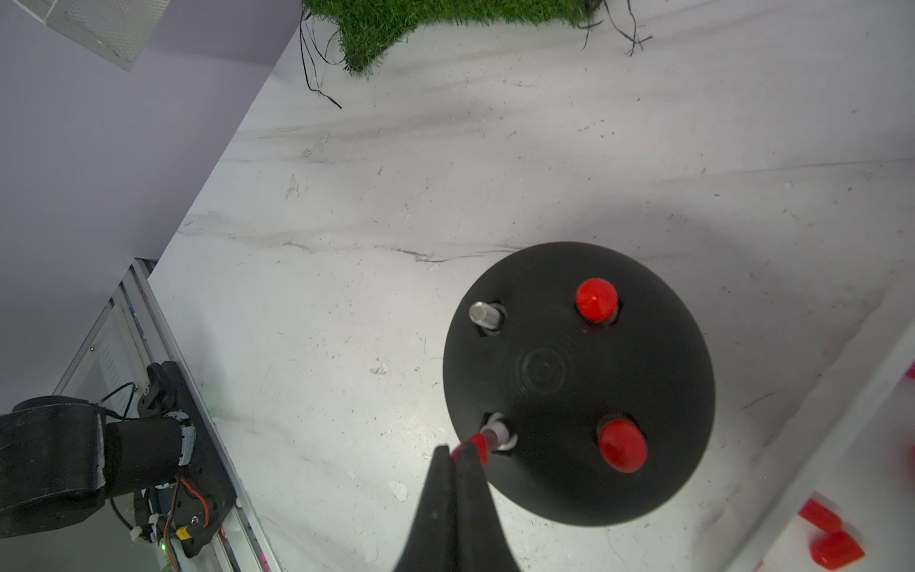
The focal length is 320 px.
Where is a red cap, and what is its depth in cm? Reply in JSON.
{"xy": [595, 299], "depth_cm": 9.9}
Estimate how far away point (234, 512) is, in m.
0.310
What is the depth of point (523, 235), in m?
0.248
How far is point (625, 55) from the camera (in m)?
0.246
